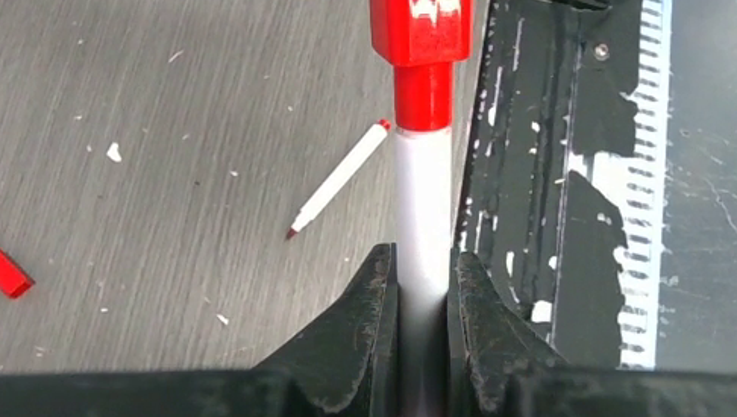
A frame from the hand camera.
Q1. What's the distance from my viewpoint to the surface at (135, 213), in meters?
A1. roughly 0.355 meters

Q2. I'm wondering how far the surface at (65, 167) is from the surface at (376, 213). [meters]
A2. roughly 0.165 meters

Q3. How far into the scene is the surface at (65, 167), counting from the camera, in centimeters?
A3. roughly 35.5 centimeters

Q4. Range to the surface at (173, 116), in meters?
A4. roughly 0.370 meters

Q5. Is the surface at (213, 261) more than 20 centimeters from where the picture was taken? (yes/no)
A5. yes

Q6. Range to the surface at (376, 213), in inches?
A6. roughly 14.7 inches

